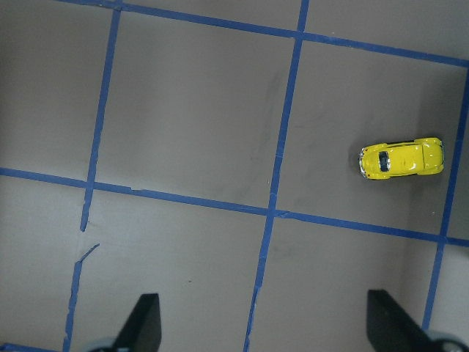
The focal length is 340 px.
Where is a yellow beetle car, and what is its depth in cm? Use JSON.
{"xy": [421, 157], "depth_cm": 42.7}
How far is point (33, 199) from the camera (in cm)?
45.9
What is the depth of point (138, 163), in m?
0.457
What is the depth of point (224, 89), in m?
0.454
